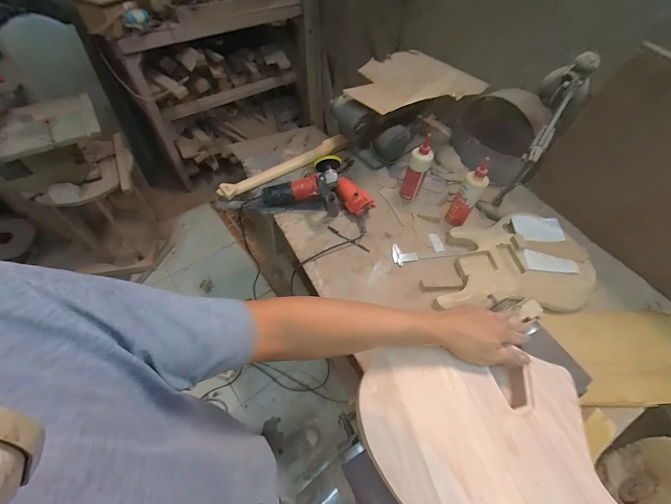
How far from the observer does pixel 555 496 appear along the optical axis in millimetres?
361

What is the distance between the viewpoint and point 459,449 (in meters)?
0.370

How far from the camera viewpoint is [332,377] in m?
1.316

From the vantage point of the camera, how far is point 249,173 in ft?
3.449

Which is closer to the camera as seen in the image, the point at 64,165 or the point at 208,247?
the point at 64,165

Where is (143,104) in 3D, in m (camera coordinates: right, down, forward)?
(-0.861, -0.660, 1.351)

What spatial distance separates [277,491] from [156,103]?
1.531m

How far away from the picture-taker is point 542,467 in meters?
0.375

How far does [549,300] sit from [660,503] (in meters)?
0.425

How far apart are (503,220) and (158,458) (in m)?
1.028

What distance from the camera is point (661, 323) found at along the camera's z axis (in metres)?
0.801

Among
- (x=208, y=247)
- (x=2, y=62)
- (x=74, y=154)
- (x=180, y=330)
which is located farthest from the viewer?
(x=208, y=247)

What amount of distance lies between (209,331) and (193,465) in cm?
10.2

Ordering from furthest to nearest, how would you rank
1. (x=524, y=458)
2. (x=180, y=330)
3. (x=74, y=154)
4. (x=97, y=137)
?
(x=97, y=137), (x=74, y=154), (x=524, y=458), (x=180, y=330)

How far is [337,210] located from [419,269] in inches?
12.57

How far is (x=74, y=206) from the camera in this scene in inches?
46.79

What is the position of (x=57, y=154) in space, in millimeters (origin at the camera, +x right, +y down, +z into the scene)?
(-994, -350, 1077)

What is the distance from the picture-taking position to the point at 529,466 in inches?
14.79

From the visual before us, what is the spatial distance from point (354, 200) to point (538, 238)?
57.1cm

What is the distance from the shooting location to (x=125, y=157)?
1.296 metres

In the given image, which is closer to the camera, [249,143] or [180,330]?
[180,330]

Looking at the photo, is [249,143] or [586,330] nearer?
[586,330]

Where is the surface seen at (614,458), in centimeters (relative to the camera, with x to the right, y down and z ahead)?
(63.0, 46.5, 67.9)
